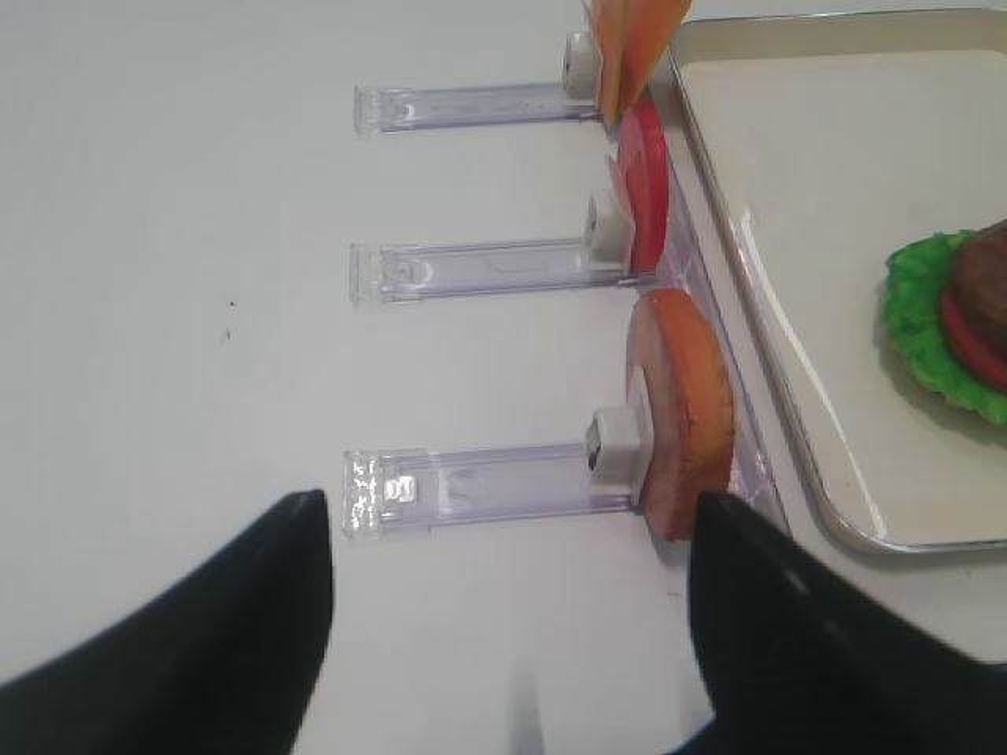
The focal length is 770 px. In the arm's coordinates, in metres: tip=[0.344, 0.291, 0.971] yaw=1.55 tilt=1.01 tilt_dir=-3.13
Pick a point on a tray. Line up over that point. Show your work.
Tray: pixel (847, 132)
Where the gripper would land: (528, 744)
Gap right in the image: about 0.203 m
Gap up in the image: about 0.335 m
Image right, in the arm's axes = (cos(yaw), sin(yaw)) = (cos(1.55), sin(1.55)) = (0.021, 1.000)
Image up, in the arm's axes = (-sin(yaw), cos(yaw)) = (-1.000, 0.021)
Move = gap right * image right + gap up * image up = 0.203 * (0.021, 1.000) + 0.335 * (-1.000, 0.021) = (-0.331, 0.210) m
New position = tip + move = (0.344, 0.291) + (-0.331, 0.210) = (0.013, 0.501) m
Distance to move = sqrt((-0.331)^2 + 0.210^2) = 0.392 m
Lined up already (within 0.02 m)? 0.392 >= 0.02, so no
